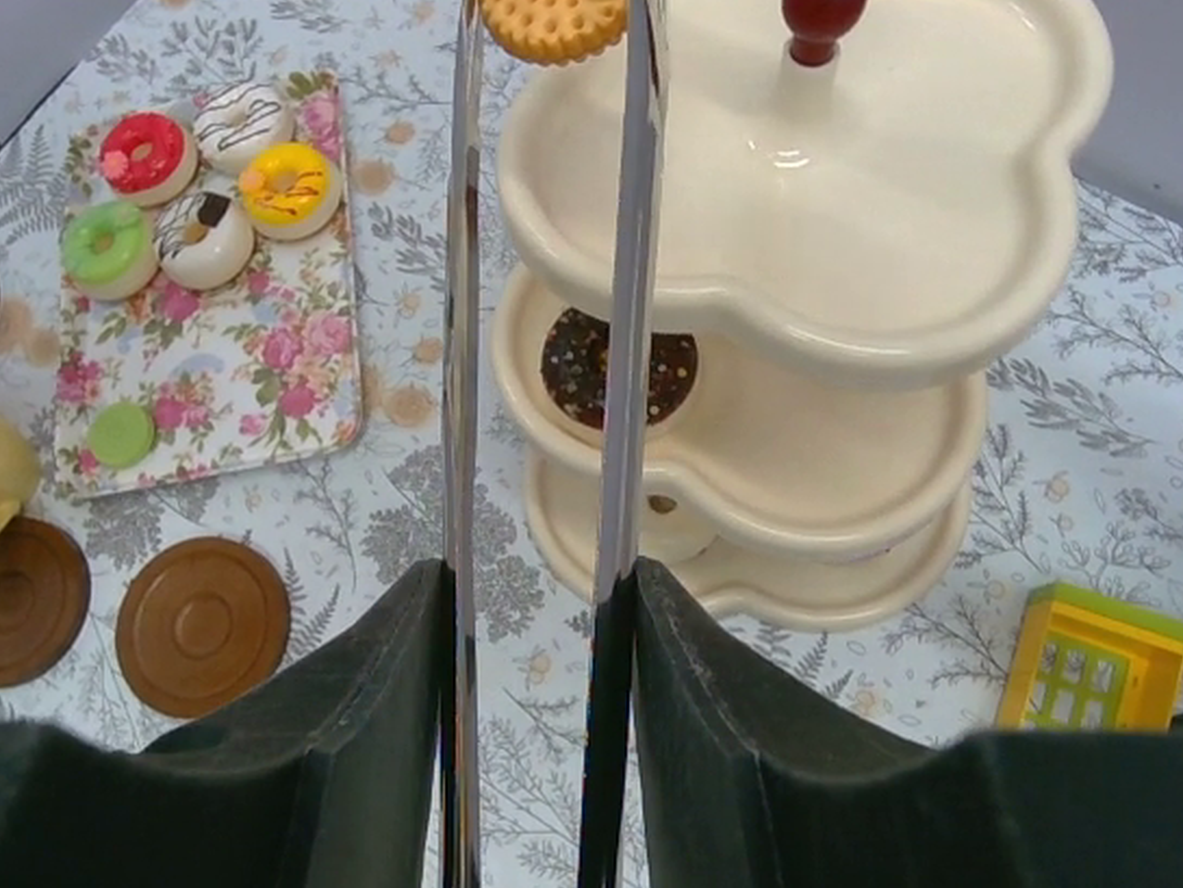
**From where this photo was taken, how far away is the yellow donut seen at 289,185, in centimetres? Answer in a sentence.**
The estimated depth of the yellow donut seen at 289,185 from the camera is 56.8 cm.

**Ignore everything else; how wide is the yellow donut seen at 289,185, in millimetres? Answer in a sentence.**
The real-world width of the yellow donut seen at 289,185 is close to 67 mm.

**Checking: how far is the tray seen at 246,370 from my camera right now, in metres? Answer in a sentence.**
From the viewpoint of this photo, the tray seen at 246,370 is 0.568 m away.

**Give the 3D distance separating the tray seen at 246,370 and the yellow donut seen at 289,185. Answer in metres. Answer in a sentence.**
The Euclidean distance from the tray seen at 246,370 to the yellow donut seen at 289,185 measures 0.127 m.

